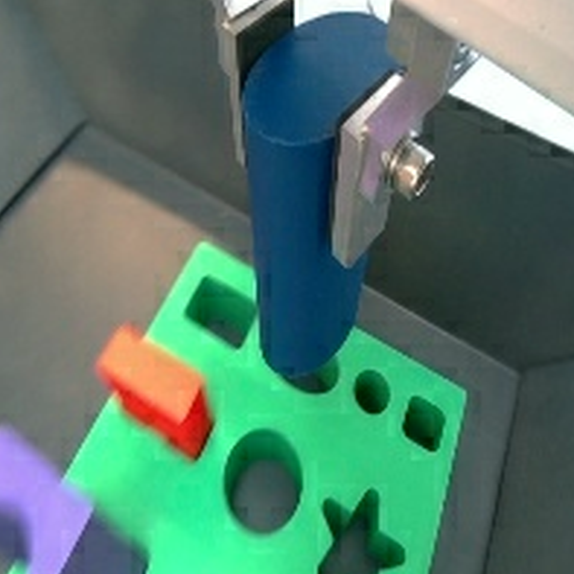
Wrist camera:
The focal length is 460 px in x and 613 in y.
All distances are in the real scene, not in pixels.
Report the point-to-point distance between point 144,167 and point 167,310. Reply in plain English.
Around 18.3 cm.

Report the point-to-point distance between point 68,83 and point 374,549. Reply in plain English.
Around 46.8 cm.

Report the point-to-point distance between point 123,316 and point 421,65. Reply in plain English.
Around 36.2 cm.

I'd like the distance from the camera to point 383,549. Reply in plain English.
Estimated at 30.6 cm.

